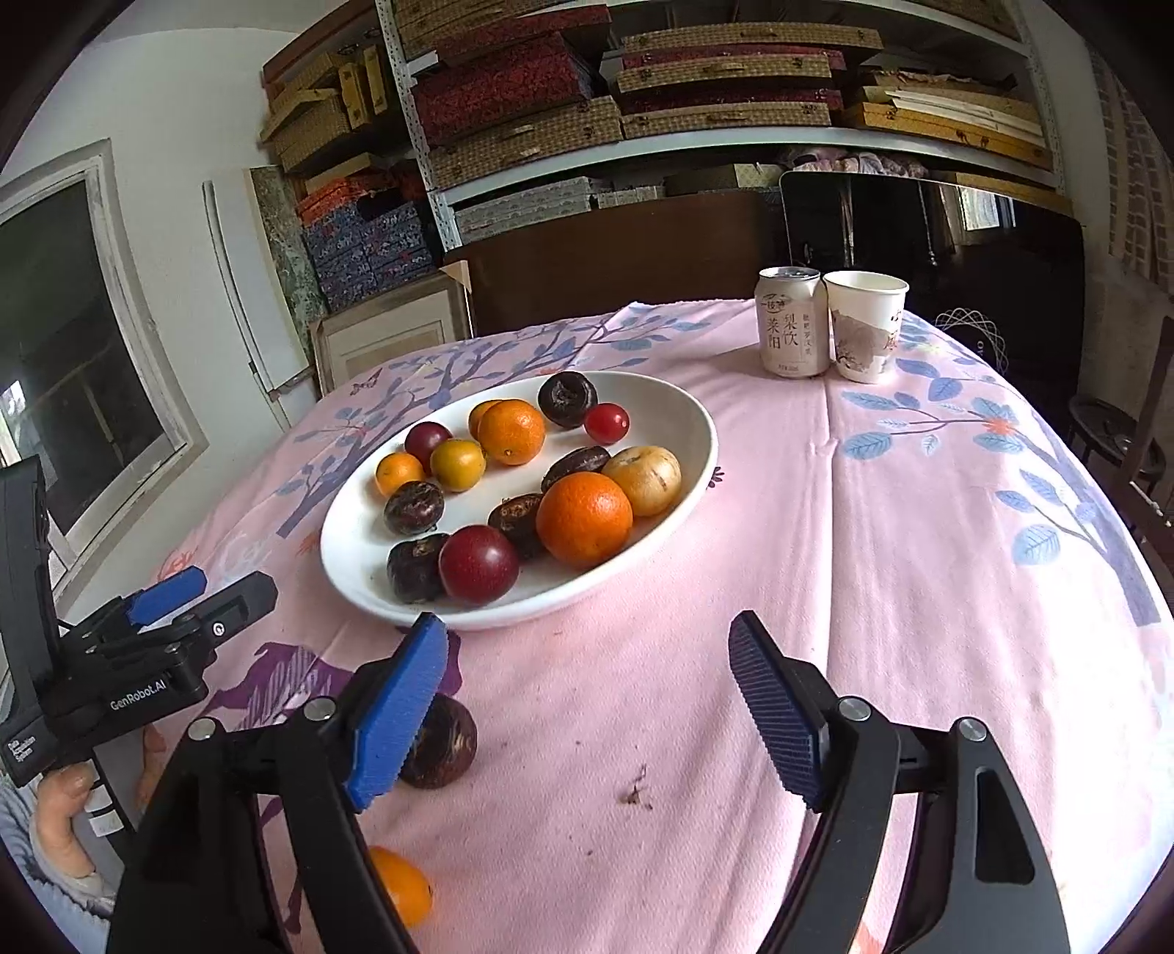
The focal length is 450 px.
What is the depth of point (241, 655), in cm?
23.0
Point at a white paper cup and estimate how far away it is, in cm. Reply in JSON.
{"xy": [866, 303], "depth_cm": 27.3}
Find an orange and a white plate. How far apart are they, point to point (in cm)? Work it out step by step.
Orange: at (585, 514), depth: about 19.9 cm
White plate: at (666, 415), depth: about 30.3 cm
Offset across the image: about 8.4 cm
Depth offset = 30.3 - 19.9 = 10.4 cm
Distance = sqrt(offset across the image^2 + depth offset^2) = sqrt(8.4^2 + 10.4^2) = 13.4 cm
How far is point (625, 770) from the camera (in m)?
0.15
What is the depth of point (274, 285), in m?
1.15
